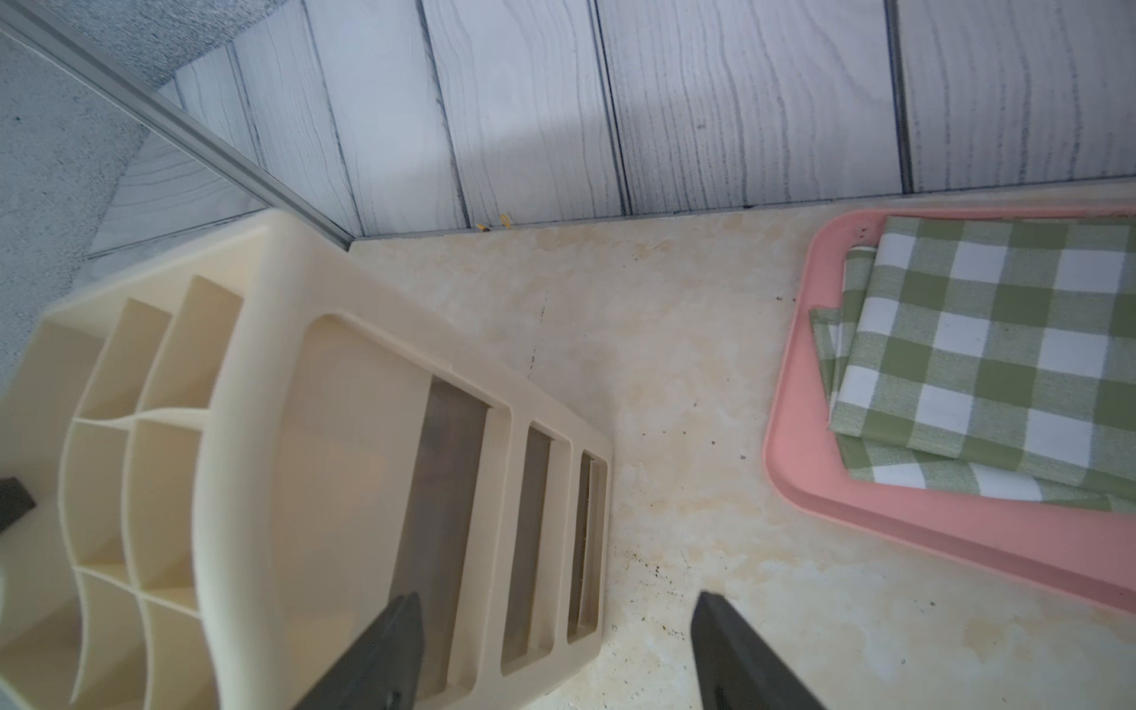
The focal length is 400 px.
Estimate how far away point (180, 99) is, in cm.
46.8
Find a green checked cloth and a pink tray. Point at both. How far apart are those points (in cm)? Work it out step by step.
Green checked cloth: at (991, 368), depth: about 23.8 cm
Pink tray: at (936, 519), depth: about 23.4 cm
Gap in the image plane: about 9.1 cm
Depth gap = 23.8 - 23.4 = 0.4 cm
Straight-line distance = sqrt(gap in the image plane^2 + depth gap^2) = sqrt(9.1^2 + 0.4^2) = 9.1 cm
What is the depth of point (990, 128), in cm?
26.2
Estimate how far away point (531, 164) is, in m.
0.428
